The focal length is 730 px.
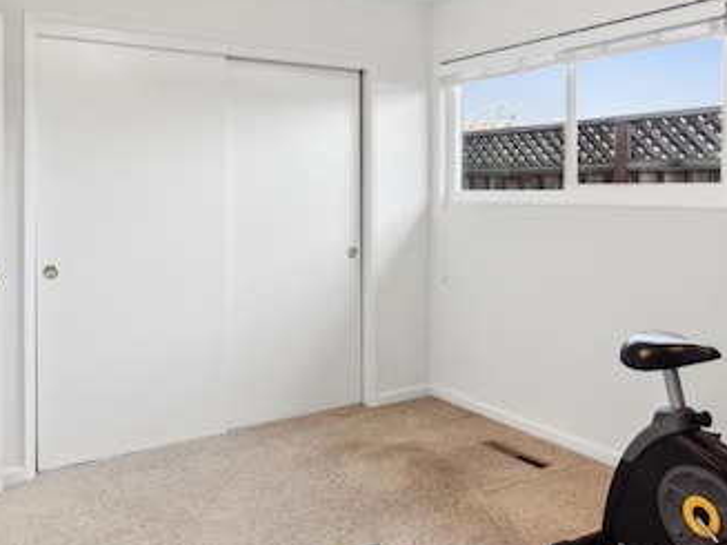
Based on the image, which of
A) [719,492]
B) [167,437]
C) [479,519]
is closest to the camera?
[719,492]

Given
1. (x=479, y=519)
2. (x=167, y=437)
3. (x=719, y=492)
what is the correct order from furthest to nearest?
(x=167, y=437) > (x=479, y=519) > (x=719, y=492)

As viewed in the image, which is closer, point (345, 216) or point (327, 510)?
point (327, 510)

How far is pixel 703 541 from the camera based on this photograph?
228 cm

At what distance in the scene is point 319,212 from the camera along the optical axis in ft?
13.4

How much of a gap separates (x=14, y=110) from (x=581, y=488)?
2.93 m

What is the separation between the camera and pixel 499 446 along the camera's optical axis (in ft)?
12.0

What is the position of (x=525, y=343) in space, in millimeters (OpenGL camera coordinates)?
(842, -361, -3840)

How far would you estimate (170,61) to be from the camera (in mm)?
3483

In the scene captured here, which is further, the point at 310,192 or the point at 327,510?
the point at 310,192

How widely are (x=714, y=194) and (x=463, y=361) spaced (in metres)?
1.75

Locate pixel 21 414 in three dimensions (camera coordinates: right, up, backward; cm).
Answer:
(-151, -62, -321)

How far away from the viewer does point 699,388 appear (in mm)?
3043

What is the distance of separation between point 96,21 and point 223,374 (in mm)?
1849

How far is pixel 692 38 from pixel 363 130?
1829mm

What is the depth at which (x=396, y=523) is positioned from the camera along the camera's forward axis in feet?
9.31

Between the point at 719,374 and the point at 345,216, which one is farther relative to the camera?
the point at 345,216

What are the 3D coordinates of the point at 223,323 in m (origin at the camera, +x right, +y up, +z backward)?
(-0.73, -0.26, -3.78)

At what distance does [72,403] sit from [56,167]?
1089 mm

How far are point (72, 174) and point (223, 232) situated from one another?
2.63 ft

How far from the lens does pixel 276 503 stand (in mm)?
2999

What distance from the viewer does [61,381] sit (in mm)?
3340

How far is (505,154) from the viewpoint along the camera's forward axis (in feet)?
13.0
